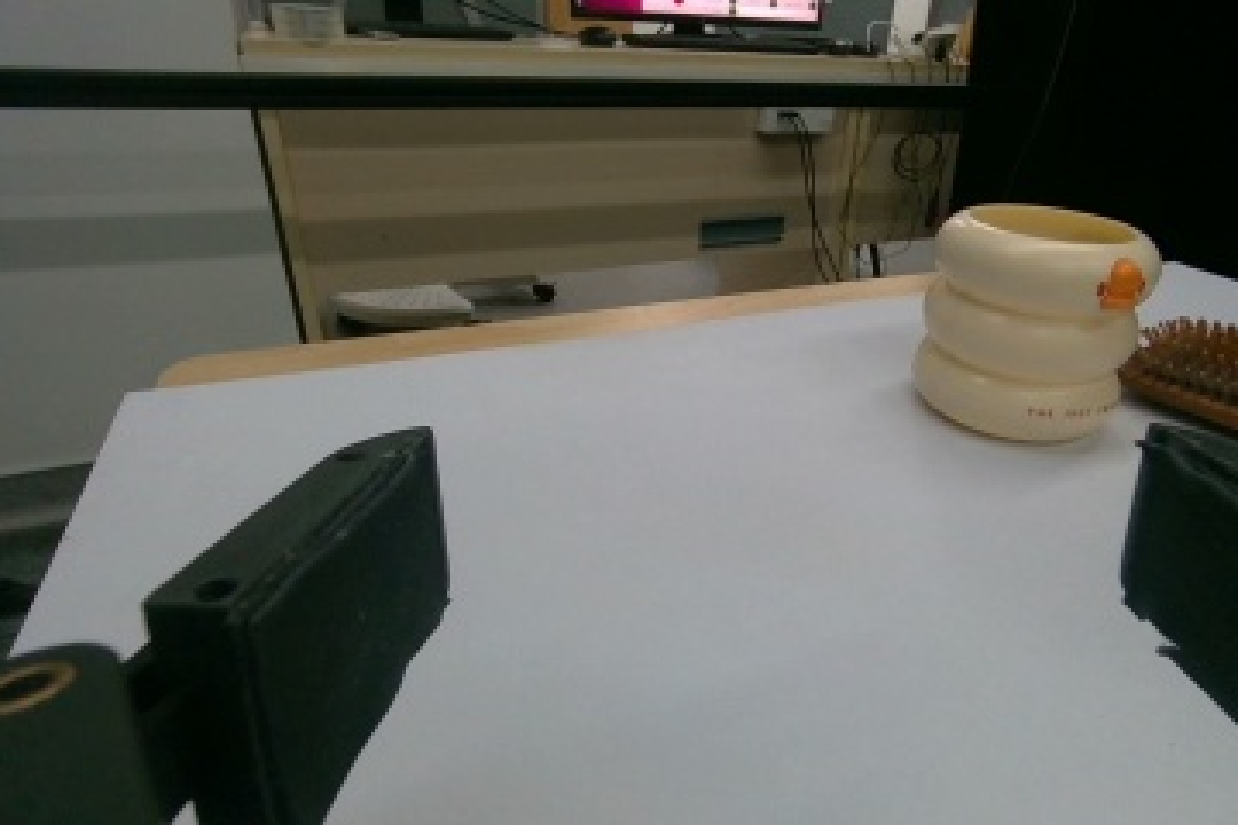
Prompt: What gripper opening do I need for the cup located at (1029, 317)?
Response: 9.5 centimetres

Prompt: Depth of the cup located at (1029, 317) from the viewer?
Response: 33.8 centimetres

